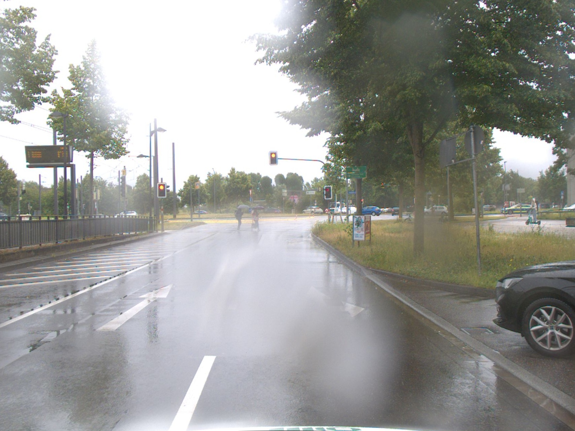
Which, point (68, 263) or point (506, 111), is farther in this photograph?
point (68, 263)

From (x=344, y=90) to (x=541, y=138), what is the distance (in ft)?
17.4

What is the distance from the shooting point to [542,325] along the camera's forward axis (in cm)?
614

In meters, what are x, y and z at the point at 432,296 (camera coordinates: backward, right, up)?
(-10.54, 2.63, -1.39)

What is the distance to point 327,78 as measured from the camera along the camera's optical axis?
16958 millimetres

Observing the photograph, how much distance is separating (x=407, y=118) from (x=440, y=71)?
1.33m

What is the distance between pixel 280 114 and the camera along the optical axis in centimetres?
2529

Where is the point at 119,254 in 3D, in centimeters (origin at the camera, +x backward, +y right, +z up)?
(-2014, -584, -131)

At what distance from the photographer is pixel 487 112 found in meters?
15.3

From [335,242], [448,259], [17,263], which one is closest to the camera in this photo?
[448,259]

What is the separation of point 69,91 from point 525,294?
2351 cm

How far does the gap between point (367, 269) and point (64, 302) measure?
7943mm

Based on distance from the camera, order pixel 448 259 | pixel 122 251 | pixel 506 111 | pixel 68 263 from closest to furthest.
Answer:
pixel 506 111 < pixel 448 259 < pixel 68 263 < pixel 122 251

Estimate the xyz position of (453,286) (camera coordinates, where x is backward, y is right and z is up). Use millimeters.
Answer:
(-11529, 3294, -1341)

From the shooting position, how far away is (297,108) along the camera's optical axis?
25403 millimetres

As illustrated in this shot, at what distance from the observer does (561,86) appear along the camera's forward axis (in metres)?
14.0

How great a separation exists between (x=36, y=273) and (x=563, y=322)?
40.2ft

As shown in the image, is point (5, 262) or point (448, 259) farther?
point (5, 262)

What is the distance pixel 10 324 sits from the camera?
7.93 m

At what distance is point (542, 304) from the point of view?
616 centimetres

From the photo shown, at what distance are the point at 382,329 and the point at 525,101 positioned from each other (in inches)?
346

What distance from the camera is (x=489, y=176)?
58.6m
